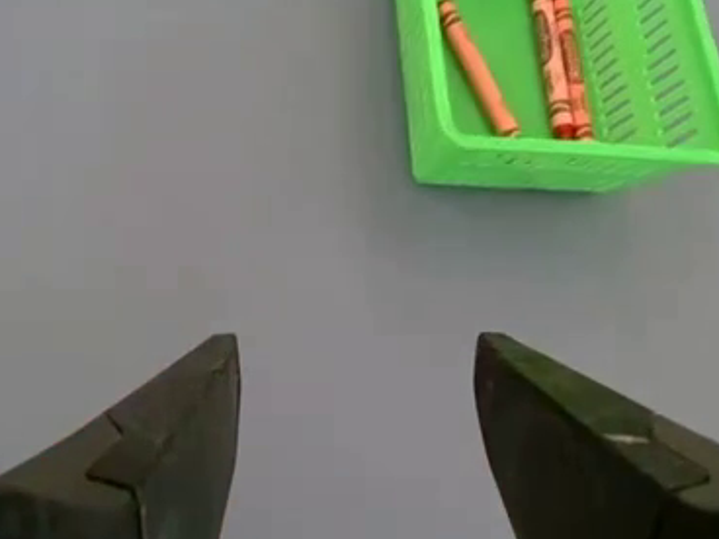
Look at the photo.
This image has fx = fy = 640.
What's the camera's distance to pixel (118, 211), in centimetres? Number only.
22.4
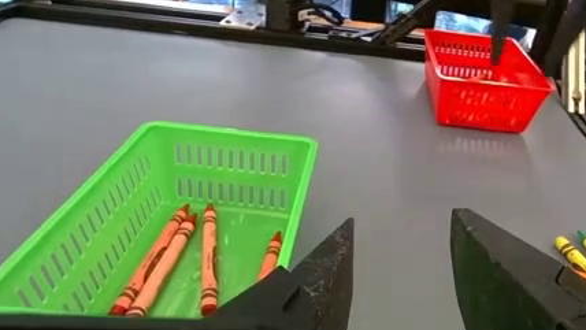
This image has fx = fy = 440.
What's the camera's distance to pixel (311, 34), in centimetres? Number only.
60.1
